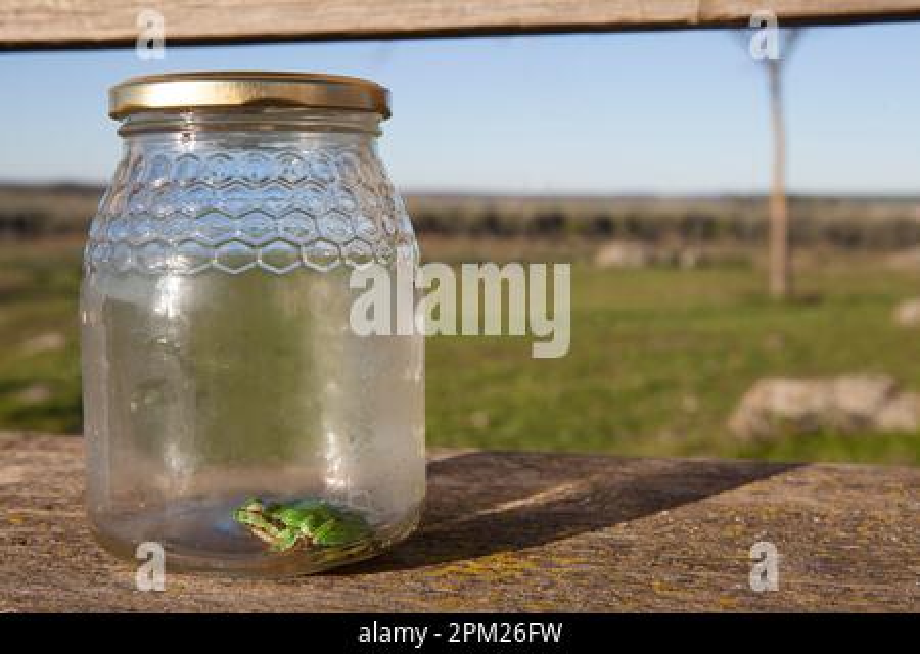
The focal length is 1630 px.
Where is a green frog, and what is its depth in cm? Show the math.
Position in the image: (301, 524)
Edge pixels: (234, 518), (371, 530)
Size in pixels = √((371 − 234)² + (530 − 518)²) = 138 px
Actual size ≈ 4.0 cm
Depth = focal length × actual size ÷ size in pixels = 1630 × 4.0 ÷ 138 = 47.2 cm
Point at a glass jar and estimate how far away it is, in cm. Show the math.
Position in the image: (248, 328)
Edge pixels: (240, 74), (256, 573)
Size in pixels = √((256 − 240)² + (573 − 74)²) = 499 px
Actual size ≈ 15.4 cm
Depth = focal length × actual size ÷ size in pixels = 1630 × 15.4 ÷ 499 = 50.3 cm
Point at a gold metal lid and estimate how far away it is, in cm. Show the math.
Position in the image: (246, 92)
Edge pixels: (109, 92), (389, 92)
Size in pixels = 389 − 109 = 280 px
Actual size ≈ 8.0 cm
Depth = focal length × actual size ÷ size in pixels = 1630 × 8.0 ÷ 280 = 46.6 cm
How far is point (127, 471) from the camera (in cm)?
50.7
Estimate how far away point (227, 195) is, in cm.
49.8
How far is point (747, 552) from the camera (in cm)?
50.0
